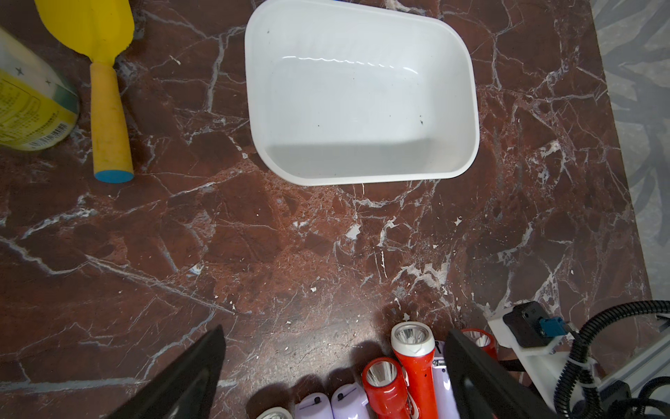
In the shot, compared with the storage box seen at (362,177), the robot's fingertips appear lower.
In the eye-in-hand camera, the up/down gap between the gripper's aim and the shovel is 61 millimeters up.
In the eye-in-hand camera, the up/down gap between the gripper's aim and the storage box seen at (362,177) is 13 millimeters up.
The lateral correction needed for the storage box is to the right.
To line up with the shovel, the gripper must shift left.
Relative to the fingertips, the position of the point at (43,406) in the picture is lower.
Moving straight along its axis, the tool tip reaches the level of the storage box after 147 millimeters.
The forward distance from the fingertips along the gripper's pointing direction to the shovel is 151 millimeters.
